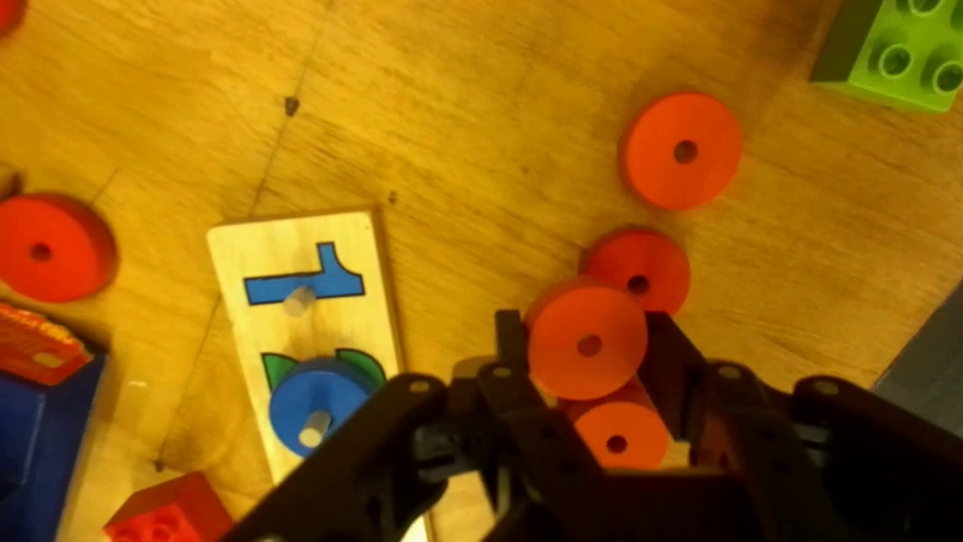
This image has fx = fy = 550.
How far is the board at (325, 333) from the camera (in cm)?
19.2
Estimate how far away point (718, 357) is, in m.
0.202
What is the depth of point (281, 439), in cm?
18.7
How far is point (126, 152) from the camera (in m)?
0.179
